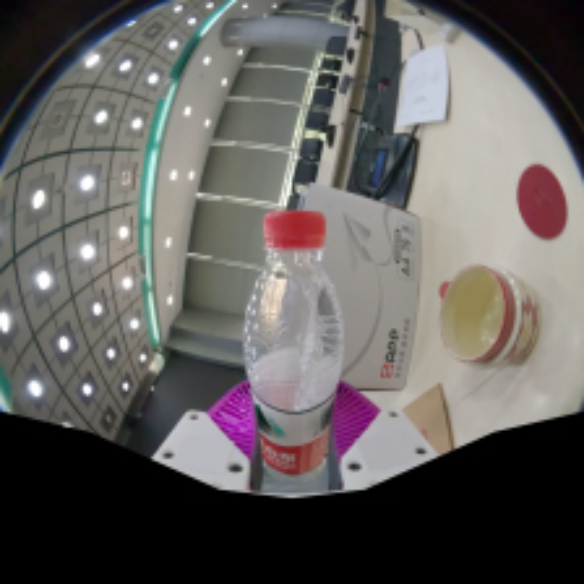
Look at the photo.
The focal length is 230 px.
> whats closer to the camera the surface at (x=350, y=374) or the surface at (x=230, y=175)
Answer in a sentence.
Between the surface at (x=350, y=374) and the surface at (x=230, y=175), the one that comes first in depth is the surface at (x=350, y=374).
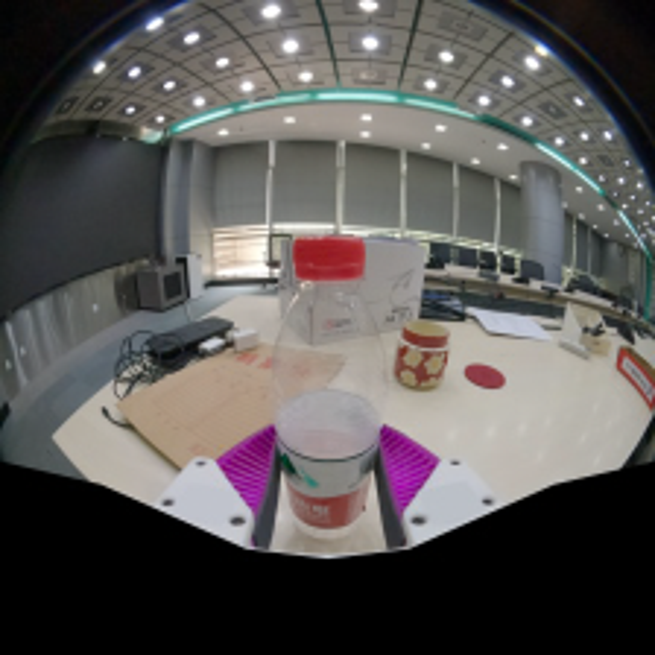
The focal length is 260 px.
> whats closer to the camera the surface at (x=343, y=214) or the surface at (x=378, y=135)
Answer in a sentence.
Between the surface at (x=343, y=214) and the surface at (x=378, y=135), the one that comes first in depth is the surface at (x=378, y=135).
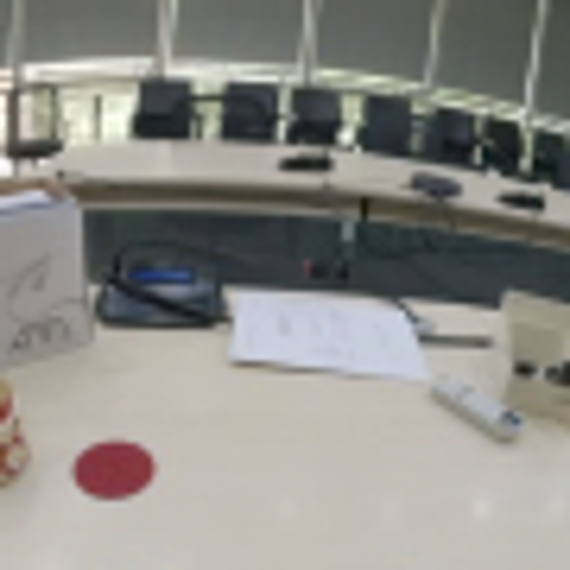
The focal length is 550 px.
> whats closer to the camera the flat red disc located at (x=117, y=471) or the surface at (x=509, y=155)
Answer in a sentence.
Between the flat red disc located at (x=117, y=471) and the surface at (x=509, y=155), the one that comes first in depth is the flat red disc located at (x=117, y=471).
